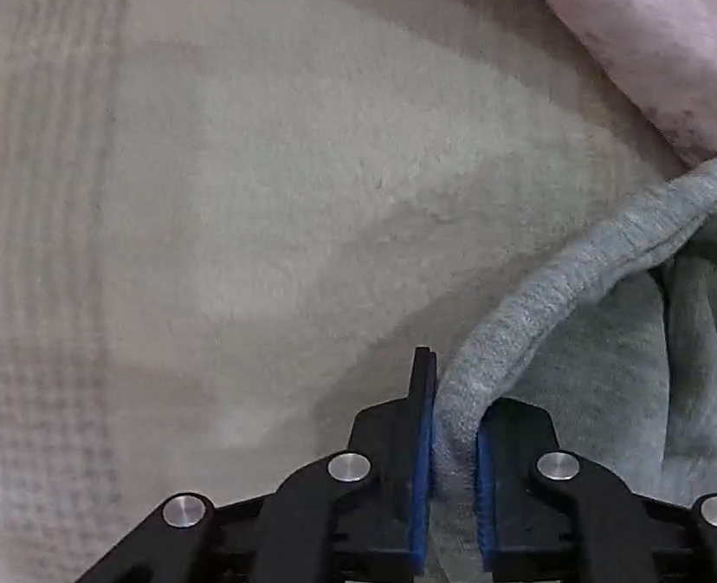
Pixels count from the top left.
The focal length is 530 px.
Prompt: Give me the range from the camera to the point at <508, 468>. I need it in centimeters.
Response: 8.1 cm

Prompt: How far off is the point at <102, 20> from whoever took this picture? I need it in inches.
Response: 5.7 in

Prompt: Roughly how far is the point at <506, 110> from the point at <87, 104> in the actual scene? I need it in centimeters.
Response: 13.0 cm

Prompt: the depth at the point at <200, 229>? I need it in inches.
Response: 5.6 in

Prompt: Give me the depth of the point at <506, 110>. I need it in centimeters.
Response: 14.2 cm

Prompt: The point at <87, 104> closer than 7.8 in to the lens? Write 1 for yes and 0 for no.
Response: 1

